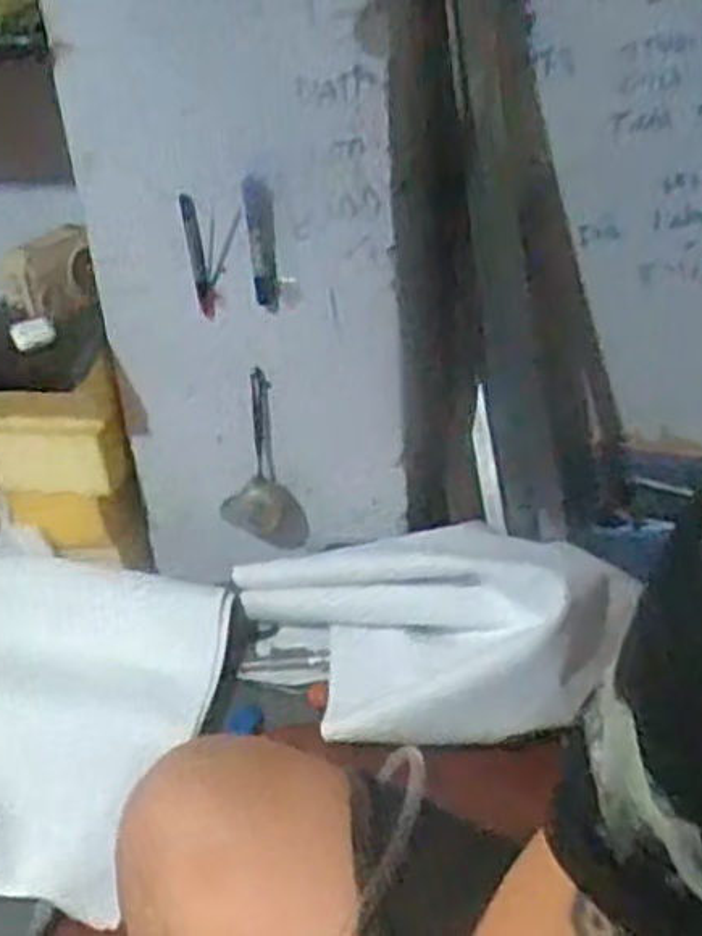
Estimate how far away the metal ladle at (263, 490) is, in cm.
124.7
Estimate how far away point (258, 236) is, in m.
1.14
